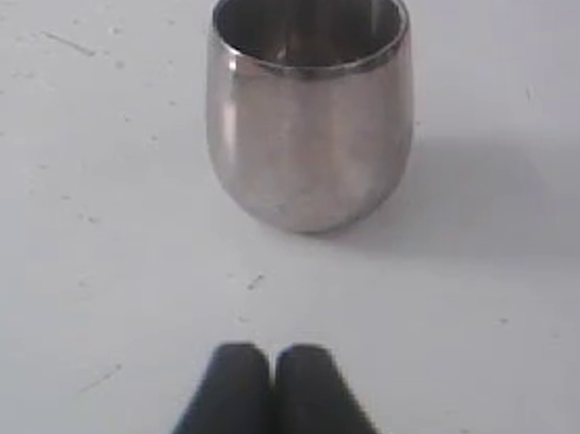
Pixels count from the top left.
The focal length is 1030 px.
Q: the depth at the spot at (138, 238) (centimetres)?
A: about 35.7 cm
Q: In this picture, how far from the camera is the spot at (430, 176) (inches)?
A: about 15.1 in
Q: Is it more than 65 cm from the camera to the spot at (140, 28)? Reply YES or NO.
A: NO
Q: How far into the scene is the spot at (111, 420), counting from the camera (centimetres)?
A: about 29.9 cm
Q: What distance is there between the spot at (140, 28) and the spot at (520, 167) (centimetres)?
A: about 18.8 cm
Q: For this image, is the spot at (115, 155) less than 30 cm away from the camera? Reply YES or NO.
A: NO
